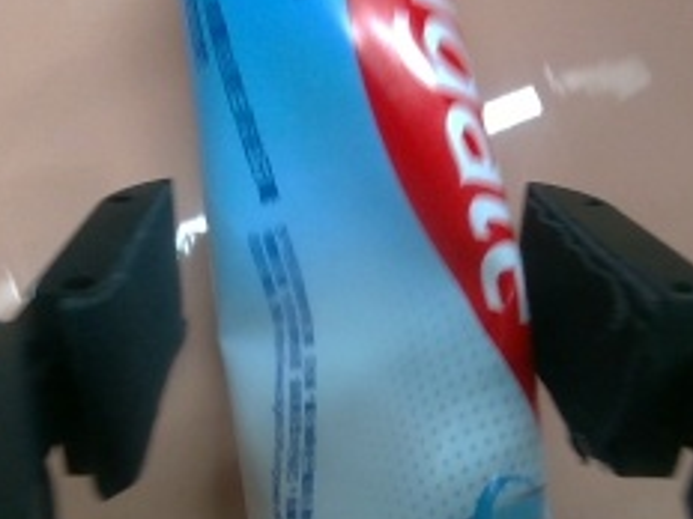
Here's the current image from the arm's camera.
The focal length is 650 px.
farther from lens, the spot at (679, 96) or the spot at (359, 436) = spot at (679, 96)
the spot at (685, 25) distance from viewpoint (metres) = 0.127
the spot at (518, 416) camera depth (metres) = 0.085
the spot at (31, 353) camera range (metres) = 0.076
